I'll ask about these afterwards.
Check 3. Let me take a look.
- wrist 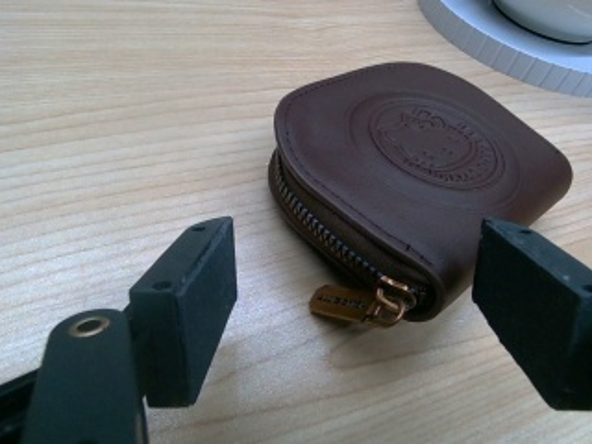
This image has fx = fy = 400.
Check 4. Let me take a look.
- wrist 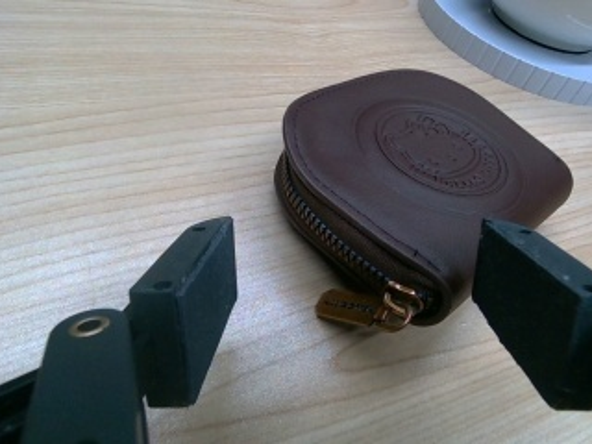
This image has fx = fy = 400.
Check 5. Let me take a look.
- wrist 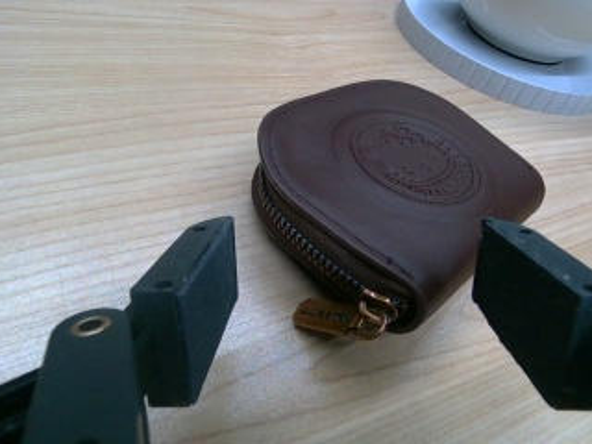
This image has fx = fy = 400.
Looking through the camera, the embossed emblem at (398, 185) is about 13 centimetres away.
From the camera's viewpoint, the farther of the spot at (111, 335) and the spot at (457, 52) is the spot at (457, 52).
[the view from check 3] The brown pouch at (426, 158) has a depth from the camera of 13 centimetres.
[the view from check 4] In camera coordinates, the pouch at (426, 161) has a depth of 13 centimetres.
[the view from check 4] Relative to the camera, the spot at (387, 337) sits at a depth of 12 centimetres.
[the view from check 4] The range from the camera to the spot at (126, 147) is 16 centimetres.
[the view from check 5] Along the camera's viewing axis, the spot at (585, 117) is 25 centimetres out.
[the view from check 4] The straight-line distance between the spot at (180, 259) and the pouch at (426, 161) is 9 centimetres.
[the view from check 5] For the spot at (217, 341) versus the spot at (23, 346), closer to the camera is the spot at (217, 341).
